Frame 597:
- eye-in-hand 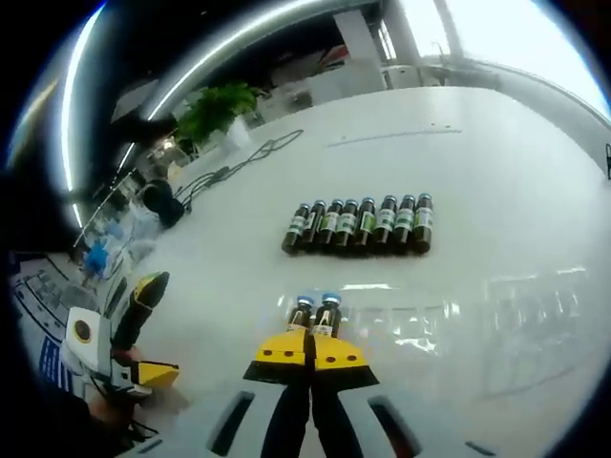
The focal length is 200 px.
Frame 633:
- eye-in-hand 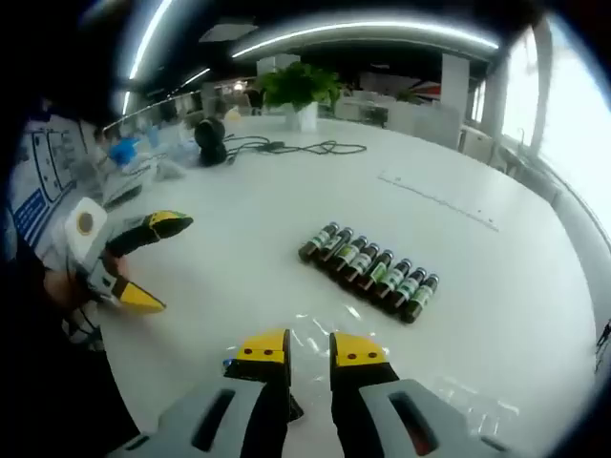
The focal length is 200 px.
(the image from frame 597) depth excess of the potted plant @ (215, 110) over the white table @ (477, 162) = 0.362 m
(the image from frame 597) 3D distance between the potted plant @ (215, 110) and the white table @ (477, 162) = 0.793 m
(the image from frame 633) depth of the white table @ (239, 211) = 0.319 m
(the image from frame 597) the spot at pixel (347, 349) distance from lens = 0.085 m
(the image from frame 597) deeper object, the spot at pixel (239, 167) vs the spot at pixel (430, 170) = the spot at pixel (239, 167)
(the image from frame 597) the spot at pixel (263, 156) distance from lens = 0.517 m
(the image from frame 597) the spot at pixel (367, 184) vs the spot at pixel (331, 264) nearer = the spot at pixel (331, 264)
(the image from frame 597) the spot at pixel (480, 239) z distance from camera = 0.146 m
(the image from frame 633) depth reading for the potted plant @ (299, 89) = 0.610 m
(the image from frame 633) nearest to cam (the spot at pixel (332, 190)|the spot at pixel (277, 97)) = the spot at pixel (332, 190)
